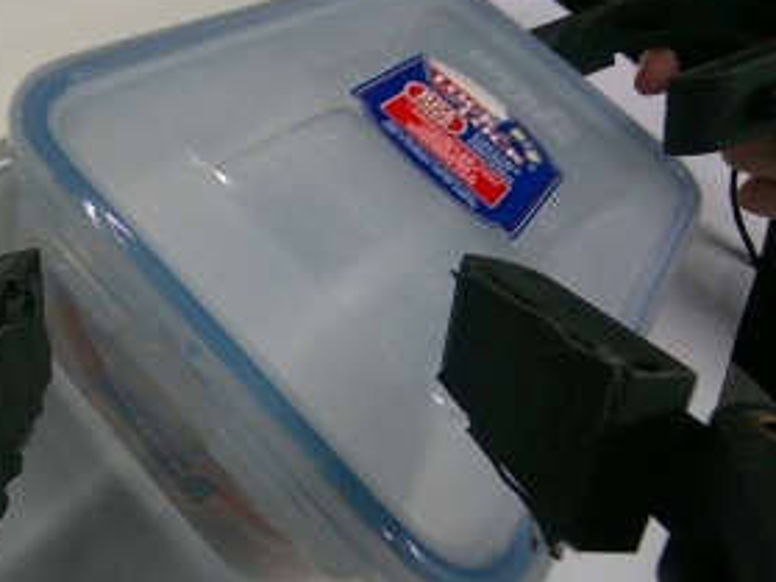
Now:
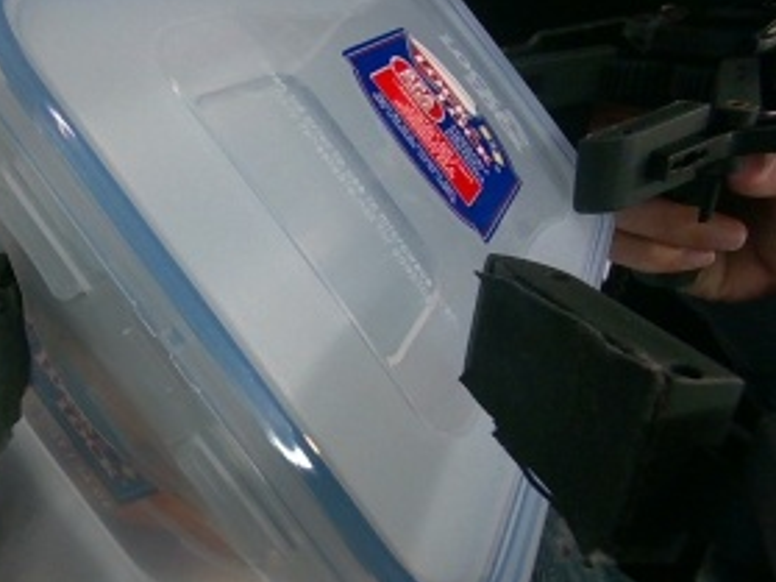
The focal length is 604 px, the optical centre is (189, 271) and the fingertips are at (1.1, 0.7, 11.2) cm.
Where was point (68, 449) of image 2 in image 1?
[150, 459]
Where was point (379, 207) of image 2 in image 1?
[388, 223]
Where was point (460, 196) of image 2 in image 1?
[482, 200]
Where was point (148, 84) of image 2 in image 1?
[172, 160]
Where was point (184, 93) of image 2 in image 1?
[205, 162]
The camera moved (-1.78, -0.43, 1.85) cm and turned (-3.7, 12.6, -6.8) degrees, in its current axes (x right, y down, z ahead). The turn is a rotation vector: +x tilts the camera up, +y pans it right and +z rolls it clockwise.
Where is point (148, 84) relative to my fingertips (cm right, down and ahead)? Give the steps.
Match in image 1: (172, 160)
Lens distortion: small
With the camera's turn undone = (172, 160) rotated by (3.7, -12.6, 6.8) degrees = (52, 106)
Shift in x = 52 − 148 = -96 px
Pixels from centre = 52 − 189 = -137 px
Depth = (focal length × move right − pixels from centre × move ahead) ÷ shift = (604 × (-1.78) − (-137) × 1.85) ÷ (-96) = (-1075.12 − (-253.45)) ÷ (-96) = -821.67 ÷ (-96) = 8.6 cm
Right of the camera = (x − centre x) × depth ÷ focal length = (148 − 189) × 8.6 ÷ 604 = -0.6 cm
Down from the camera = (y − centre y) × depth ÷ focal length = (84 − 271) × 8.6 ÷ 604 = -2.7 cm
Offset = (right, down, depth) − fingertips = (-0.6, -2.7, 8.6) − (1.1, 0.7, 11.2) = (-1.7, -3.4, -2.6) cm
Is that point where the fingertips would close? no
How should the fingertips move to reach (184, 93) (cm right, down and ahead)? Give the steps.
Match in image 1: (205, 162)
Lens distortion: small
With the camera's turn undone = (205, 162) rotated by (3.7, -12.6, 6.8) degrees = (86, 114)
Shift in x = 86 − 184 = -98 px
Pixels from centre = 86 − 189 = -103 px
Depth = (focal length × move right − pixels from centre × move ahead) ÷ shift = (604 × (-1.78) − (-103) × 1.85) ÷ (-98) = (-1075.12 − (-190.55)) ÷ (-98) = -884.57 ÷ (-98) = 9.0 cm
Right of the camera = (x − centre x) × depth ÷ focal length = (184 − 189) × 9.0 ÷ 604 = -0.1 cm
Down from the camera = (y − centre y) × depth ÷ focal length = (93 − 271) × 9.0 ÷ 604 = -2.7 cm
Offset = (right, down, depth) − fingertips = (-0.1, -2.7, 9.0) − (1.1, 0.7, 11.2) = (-1.2, -3.4, -2.2) cm
Is that point where the fingertips would close? no
